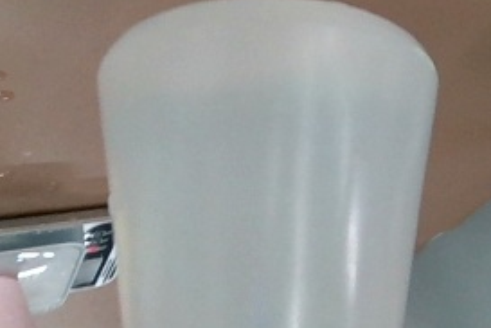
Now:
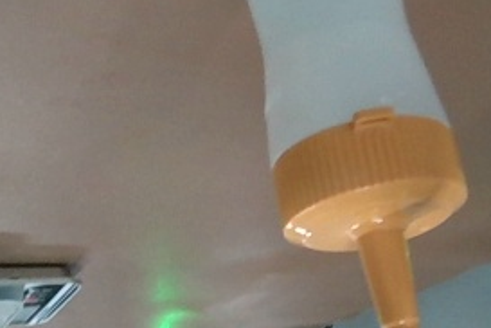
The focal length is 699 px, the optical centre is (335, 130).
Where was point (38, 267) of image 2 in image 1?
[94, 209]
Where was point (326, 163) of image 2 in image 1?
out of view
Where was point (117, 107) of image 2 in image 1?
out of view
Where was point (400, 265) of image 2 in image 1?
moved
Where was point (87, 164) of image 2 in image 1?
hidden
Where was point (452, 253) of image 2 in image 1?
out of view
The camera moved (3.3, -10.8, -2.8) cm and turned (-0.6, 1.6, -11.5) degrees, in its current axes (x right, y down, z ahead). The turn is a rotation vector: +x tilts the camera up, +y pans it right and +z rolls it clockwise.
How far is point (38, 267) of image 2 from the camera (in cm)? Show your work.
Match in image 1: (94, 209)
Lens distortion: small
Without the rotation = (94, 209) rotated by (0.6, -1.6, 11.5) degrees = (62, 150)
Parallax in y = 150 - 267 = -117 px
Pixels from centre = 150 - 130 = 20 px
Depth = (focal length * move down - pixels from centre * move ahead) / parallax = (699 * (-10.8) - 20 * (-2.8)) / (-117) = (-7549.2 - (-56)) / (-117) = -7493.2 / (-117) = 64.0 cm
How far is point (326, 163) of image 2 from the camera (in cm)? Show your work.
Match in image 1: out of view, so can't triangulate
Estimated depth ≈ 17.9 cm
